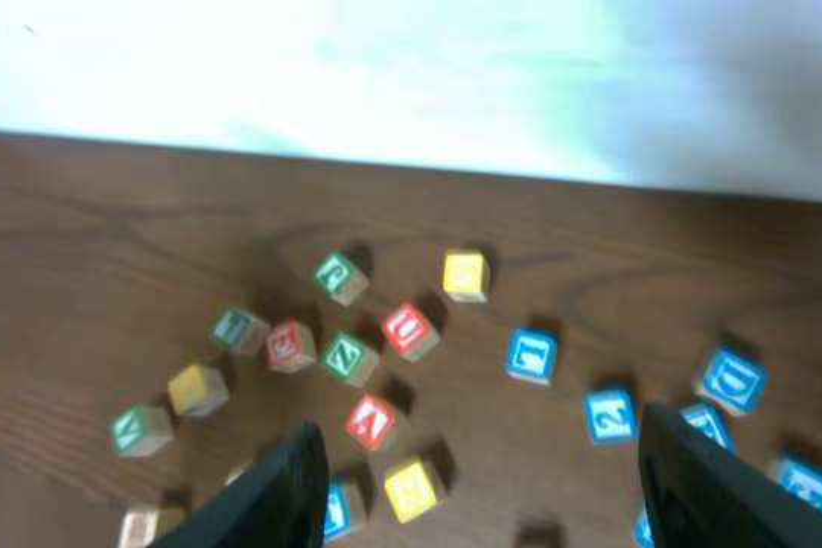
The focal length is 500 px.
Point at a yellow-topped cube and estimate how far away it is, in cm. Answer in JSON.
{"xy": [466, 267], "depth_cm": 38.7}
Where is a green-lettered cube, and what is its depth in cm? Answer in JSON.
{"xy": [352, 358], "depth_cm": 38.5}
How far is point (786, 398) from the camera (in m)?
0.333
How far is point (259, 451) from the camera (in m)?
0.410
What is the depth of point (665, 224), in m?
0.393
